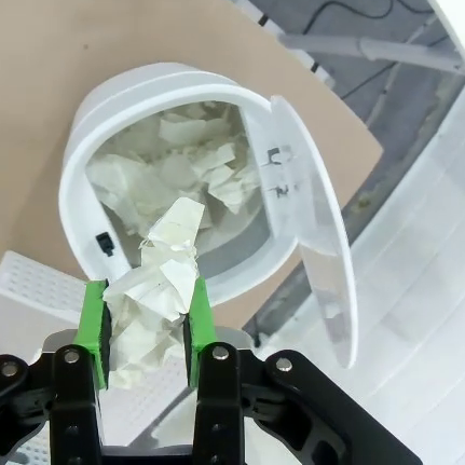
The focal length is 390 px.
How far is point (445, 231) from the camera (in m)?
1.199
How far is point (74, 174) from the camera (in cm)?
18.3
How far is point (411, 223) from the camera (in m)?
1.339
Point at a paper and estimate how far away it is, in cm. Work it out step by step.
Position in the image: (149, 300)
Endpoints: (109, 285), (191, 299)
Apparent span = √((191 - 109)² + (299 - 285)²) = 83 px
Real span ≈ 2.9 cm
Distance = focal length · real span / apparent span = 390 · 2.9 / 83 = 13.6 cm
